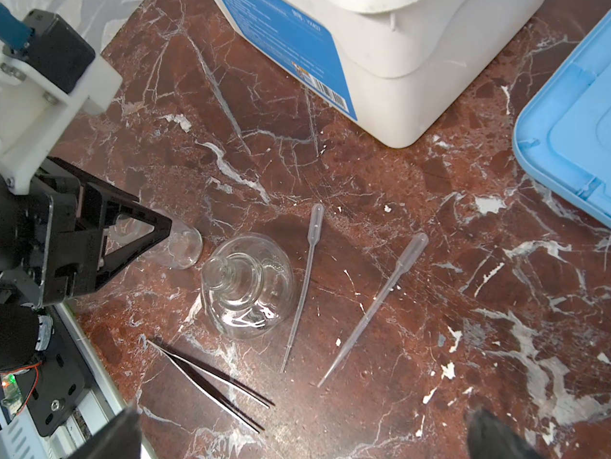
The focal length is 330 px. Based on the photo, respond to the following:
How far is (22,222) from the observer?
0.601 ft

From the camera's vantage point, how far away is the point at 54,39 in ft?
0.55

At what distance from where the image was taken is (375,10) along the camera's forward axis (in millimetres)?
141

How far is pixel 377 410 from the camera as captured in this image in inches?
9.63

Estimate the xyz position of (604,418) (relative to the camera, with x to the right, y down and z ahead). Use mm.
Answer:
(189, 111, 206)

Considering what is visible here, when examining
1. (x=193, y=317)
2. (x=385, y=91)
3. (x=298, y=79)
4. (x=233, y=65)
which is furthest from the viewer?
(x=233, y=65)

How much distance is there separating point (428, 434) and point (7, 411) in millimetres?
433

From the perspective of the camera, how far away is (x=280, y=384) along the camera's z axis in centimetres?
27.2

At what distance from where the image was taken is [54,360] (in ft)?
1.11

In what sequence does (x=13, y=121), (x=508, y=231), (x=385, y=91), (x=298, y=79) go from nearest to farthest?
(x=13, y=121) < (x=385, y=91) < (x=508, y=231) < (x=298, y=79)

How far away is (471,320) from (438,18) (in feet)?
0.62

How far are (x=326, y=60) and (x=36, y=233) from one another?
0.22m

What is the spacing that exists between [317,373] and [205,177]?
0.22 metres

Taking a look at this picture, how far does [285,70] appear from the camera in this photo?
367mm

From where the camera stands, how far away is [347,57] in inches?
8.54

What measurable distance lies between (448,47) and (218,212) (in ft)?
0.79

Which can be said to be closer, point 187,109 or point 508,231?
point 508,231

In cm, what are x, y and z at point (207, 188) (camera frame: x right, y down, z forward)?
(-10.6, -4.1, 35.4)

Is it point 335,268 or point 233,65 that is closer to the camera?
point 335,268

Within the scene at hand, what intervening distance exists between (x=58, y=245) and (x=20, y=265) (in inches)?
1.36

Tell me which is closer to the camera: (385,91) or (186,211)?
(385,91)

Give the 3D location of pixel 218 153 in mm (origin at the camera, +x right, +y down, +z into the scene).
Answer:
(-98, -79, 364)

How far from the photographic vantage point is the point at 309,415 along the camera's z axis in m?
0.26
